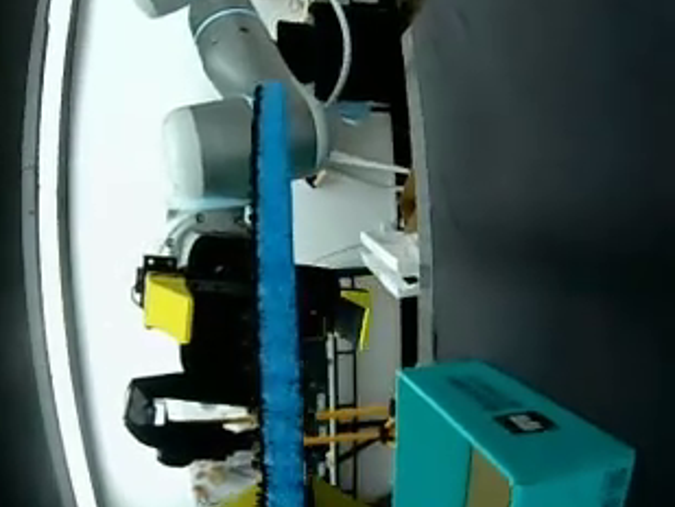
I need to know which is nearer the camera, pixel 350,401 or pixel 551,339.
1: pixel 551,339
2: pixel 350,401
1
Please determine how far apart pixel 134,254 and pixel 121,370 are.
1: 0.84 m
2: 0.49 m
1
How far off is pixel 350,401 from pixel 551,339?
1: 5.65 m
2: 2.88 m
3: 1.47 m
2
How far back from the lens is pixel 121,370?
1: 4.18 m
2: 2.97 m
2
